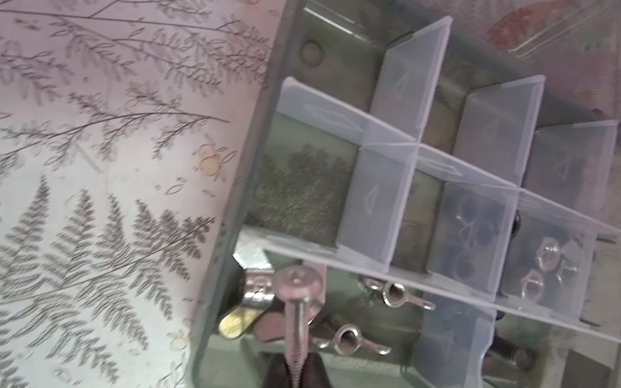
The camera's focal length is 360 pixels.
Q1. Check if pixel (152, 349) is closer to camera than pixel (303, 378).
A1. No.

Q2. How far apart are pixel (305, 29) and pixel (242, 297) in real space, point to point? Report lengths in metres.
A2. About 0.145 metres.

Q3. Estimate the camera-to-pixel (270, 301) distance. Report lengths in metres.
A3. About 0.199 metres.

